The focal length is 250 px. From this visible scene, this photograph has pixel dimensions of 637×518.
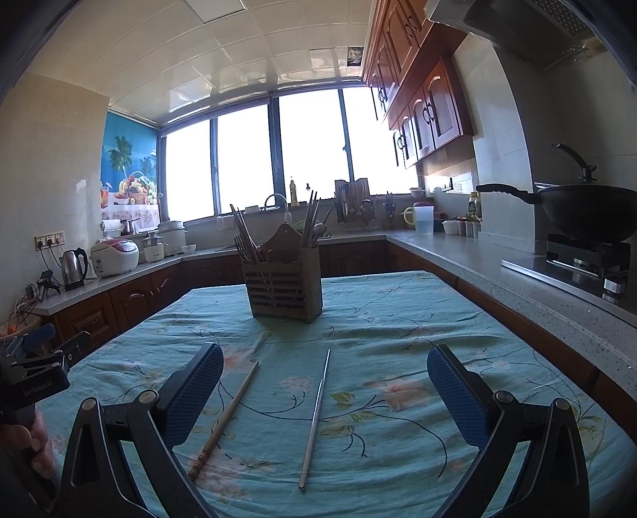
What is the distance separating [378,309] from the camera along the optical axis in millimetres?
472

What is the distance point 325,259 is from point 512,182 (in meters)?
1.128

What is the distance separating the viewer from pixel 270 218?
2.003m

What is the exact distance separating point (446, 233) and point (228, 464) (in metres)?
1.347

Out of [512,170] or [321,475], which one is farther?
[512,170]

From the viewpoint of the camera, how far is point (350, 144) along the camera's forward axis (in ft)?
6.597

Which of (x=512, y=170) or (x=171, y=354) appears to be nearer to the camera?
(x=171, y=354)

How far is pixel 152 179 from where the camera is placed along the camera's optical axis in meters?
1.972

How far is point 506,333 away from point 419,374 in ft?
0.586

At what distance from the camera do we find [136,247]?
1.195 meters

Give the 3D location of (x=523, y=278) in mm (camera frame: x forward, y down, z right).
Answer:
(364, 11, 393)

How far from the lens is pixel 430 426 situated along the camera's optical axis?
0.574 feet

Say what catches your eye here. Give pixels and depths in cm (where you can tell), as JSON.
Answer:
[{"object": "wooden chopstick", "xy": [224, 416], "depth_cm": 21.2}, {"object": "metal chopstick", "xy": [316, 414], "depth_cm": 21.6}, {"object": "slatted wooden utensil holder", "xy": [284, 284], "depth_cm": 45.3}, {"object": "black wok", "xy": [585, 210]}]

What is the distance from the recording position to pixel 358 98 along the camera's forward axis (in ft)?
6.236

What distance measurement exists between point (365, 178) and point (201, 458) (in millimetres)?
2003

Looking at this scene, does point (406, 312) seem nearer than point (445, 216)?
Yes

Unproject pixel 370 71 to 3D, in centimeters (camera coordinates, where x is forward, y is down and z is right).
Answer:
(153.2, -171.9, 39.7)

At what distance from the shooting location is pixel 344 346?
0.349 meters
